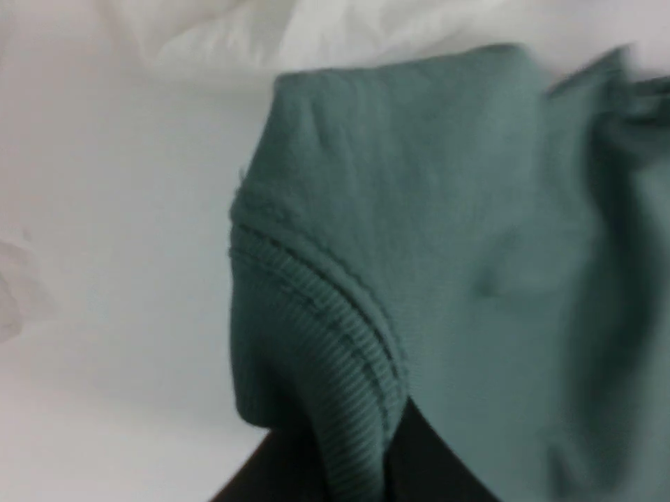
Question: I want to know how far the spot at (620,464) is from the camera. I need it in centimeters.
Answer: Roughly 33 cm

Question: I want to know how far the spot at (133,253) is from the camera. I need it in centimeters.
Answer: Roughly 37 cm

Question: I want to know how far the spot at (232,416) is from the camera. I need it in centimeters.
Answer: Roughly 36 cm

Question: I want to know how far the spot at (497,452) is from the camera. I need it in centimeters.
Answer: Roughly 34 cm

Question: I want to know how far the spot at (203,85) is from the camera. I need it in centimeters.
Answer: Roughly 37 cm

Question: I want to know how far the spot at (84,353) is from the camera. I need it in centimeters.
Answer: Roughly 37 cm

